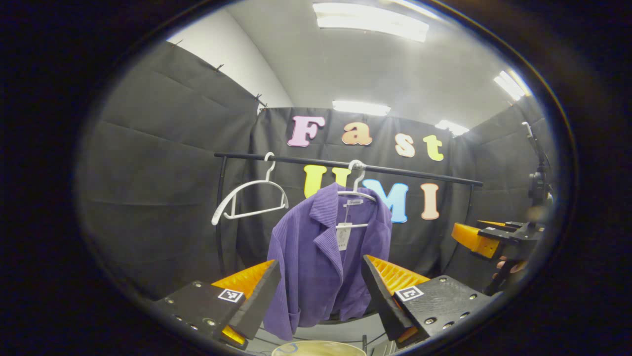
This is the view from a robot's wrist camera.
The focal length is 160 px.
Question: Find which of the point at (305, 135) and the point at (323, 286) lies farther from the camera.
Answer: The point at (305, 135)

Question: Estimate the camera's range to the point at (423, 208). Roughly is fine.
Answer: 33 inches

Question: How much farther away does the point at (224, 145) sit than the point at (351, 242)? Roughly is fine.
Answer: 20 inches

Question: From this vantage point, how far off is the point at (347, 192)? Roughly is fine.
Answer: 16 inches

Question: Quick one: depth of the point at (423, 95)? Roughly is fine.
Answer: 73 inches

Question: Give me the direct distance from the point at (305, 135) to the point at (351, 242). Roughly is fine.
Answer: 39 inches

